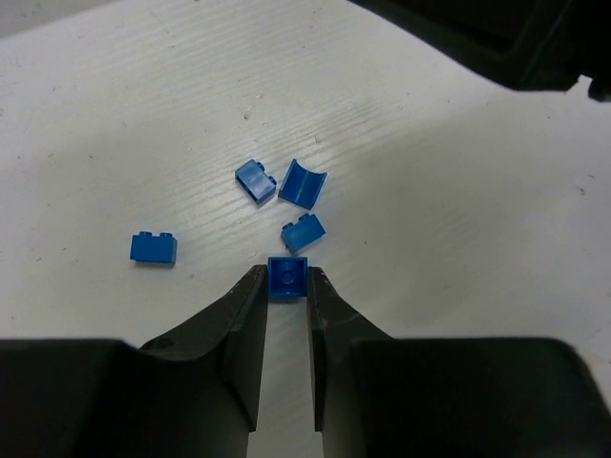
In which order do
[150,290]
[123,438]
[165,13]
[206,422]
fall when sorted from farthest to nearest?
[165,13]
[150,290]
[206,422]
[123,438]

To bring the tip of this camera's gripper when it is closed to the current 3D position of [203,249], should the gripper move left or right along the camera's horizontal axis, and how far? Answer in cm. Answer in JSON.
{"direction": "left", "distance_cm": 3.7}

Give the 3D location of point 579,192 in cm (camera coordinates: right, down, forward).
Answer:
(13.7, -2.1, 18.5)

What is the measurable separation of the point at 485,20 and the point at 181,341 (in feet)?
0.263

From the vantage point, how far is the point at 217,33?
0.567 feet

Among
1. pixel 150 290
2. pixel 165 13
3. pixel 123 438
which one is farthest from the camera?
pixel 165 13

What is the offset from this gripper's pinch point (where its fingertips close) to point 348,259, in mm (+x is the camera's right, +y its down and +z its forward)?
(24, -6, 13)

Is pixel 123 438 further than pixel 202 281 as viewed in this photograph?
No

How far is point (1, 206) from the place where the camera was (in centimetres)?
14.6

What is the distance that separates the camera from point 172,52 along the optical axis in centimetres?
16.8

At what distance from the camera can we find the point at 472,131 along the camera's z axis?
183 mm

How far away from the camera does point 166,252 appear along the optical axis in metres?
0.146

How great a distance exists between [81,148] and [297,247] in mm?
99

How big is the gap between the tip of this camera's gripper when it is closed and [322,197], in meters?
0.038

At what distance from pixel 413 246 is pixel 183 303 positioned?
3.99 inches

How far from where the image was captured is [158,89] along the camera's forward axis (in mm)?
164

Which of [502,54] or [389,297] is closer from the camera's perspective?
[502,54]

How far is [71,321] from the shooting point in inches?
5.60

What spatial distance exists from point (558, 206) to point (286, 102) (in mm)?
142

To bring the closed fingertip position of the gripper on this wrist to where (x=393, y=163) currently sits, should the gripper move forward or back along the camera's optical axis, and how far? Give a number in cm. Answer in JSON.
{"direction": "forward", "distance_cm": 2.4}

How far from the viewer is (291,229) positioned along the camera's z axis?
155 millimetres

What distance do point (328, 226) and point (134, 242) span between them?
3.13 inches

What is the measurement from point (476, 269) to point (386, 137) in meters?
0.074

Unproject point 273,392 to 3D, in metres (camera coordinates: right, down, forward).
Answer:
(-0.014, 0.063, 0.148)

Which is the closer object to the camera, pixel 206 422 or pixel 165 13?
pixel 206 422

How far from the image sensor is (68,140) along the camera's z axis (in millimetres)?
154

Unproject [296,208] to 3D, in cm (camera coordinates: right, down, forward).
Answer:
(-0.5, -1.1, 16.3)
